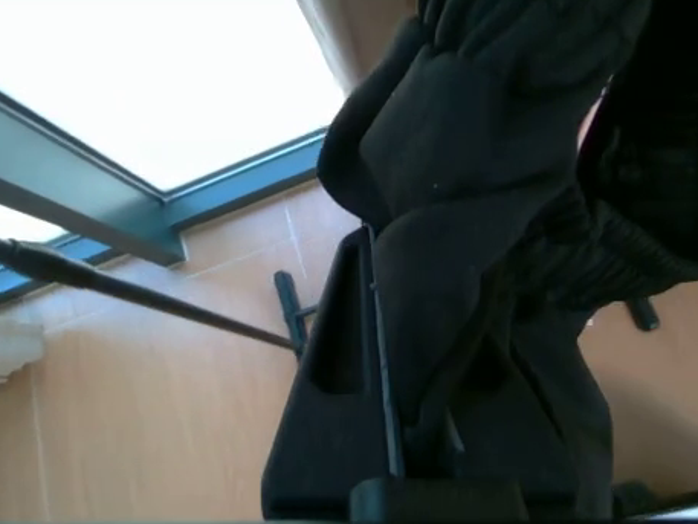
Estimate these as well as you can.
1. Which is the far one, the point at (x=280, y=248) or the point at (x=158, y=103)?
point at (x=280, y=248)
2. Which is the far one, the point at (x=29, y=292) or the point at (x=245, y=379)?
point at (x=29, y=292)
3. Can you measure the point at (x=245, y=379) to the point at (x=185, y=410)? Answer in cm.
18
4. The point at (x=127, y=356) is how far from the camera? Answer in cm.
137
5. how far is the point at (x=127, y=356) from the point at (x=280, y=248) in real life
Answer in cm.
52
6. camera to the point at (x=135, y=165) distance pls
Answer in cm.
123
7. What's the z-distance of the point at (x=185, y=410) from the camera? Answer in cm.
128
